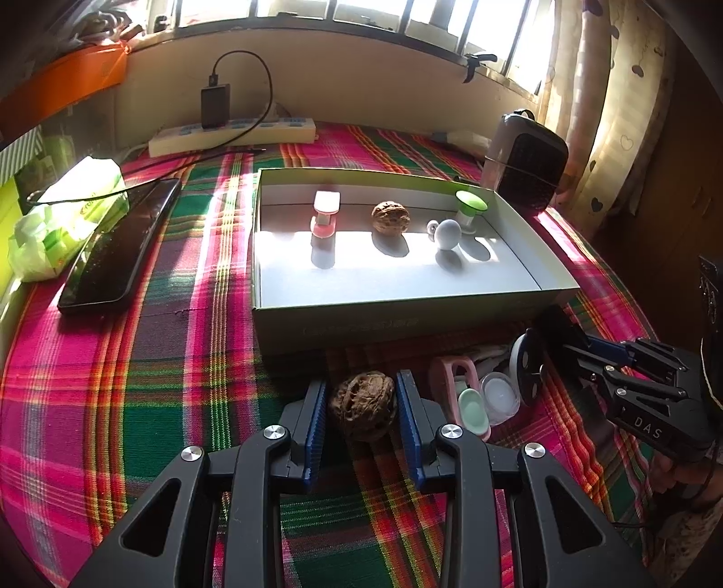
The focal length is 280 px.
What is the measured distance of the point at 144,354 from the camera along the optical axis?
11.7cm

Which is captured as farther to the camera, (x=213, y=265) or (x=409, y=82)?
(x=409, y=82)

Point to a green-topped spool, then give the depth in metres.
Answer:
(470, 210), 0.233 metres

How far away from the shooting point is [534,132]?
0.781 feet

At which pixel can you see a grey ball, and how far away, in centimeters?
(448, 234), 20.8 centimeters

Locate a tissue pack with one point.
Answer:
(68, 212)

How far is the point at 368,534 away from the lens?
88mm

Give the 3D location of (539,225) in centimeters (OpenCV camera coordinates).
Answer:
(26.1, -12.0, 33.4)

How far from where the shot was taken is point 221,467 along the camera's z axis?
0.207 feet

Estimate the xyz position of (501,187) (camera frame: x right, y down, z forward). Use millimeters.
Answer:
(177, -152, 297)

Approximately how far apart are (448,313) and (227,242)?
0.519 feet

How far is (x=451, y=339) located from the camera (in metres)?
0.16

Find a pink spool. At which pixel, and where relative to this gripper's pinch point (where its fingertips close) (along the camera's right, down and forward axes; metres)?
(324,212), offset (-0.025, -0.099, 0.050)

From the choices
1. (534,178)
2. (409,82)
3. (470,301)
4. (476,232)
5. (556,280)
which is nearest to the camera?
(470,301)

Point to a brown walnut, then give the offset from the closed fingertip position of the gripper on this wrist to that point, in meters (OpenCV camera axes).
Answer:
[362,405], offset (0.001, 0.001, -0.033)

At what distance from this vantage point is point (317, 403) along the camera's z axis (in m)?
0.10

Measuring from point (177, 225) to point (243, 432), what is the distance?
0.575ft

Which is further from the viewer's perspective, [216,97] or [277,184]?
[216,97]

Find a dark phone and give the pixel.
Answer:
[118,248]

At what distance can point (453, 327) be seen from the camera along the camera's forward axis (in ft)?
0.52

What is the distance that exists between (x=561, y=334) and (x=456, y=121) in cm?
54.7

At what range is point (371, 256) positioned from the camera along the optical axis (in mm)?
197

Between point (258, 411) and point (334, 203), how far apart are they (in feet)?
0.48
